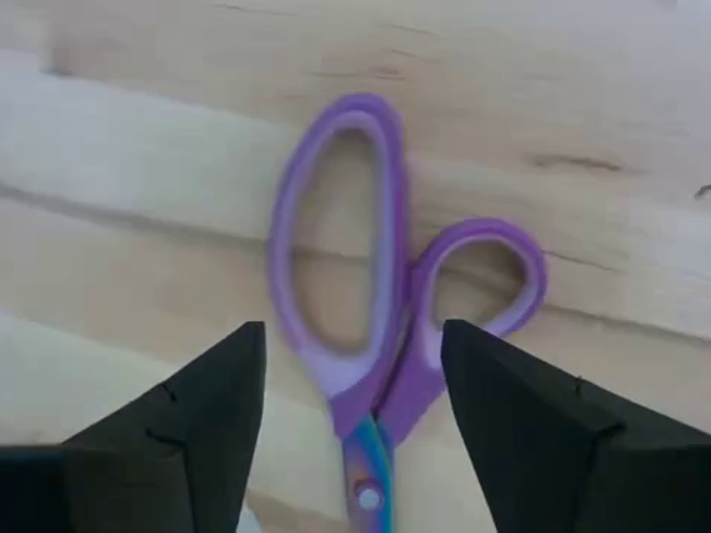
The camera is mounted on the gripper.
**Which is closer to the camera if you compare pixel (482, 396) and pixel (590, 96)?**
Pixel (482, 396).

**Is pixel (191, 94) less than 80 millimeters out from the lens? Answer yes or no.**
No.

**Pixel (248, 173) is how far from the camera? A rough figure will do.**
142 millimeters.

**how far away is pixel (114, 181) from the camera in this shot
A rough figure will do.**
149 millimeters.

**Distance between pixel (248, 173) and pixel (710, 348) please
A rough figure will do.**
141 millimeters.

